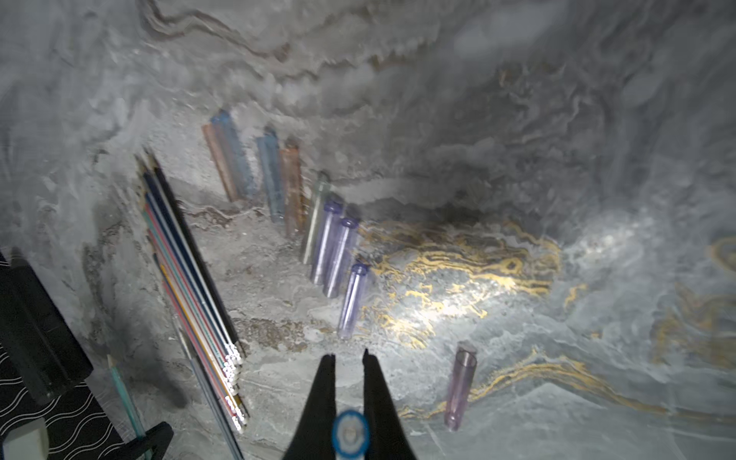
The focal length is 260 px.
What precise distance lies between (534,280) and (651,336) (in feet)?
0.136

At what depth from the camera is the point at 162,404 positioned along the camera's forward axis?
373 mm

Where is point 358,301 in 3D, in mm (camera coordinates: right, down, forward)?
(1, 41, 150)

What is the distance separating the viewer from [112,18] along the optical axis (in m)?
0.181

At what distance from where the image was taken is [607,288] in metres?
0.099

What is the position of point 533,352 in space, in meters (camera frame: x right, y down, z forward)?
(0.081, 0.055, 0.118)

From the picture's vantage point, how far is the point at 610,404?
0.110 metres

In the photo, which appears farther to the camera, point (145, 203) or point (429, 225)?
point (145, 203)

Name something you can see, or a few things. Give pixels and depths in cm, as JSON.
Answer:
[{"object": "blue protective cover", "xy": [349, 434], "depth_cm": 6.2}]

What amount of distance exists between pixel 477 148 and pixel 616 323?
84mm

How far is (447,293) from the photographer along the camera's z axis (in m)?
0.128

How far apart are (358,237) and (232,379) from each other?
0.203 meters

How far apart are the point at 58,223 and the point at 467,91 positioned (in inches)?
20.40

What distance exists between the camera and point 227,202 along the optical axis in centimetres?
18.2

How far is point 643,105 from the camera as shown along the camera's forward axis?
81 mm

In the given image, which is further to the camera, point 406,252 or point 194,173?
point 194,173

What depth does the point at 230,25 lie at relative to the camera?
139mm

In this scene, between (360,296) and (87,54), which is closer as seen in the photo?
(360,296)
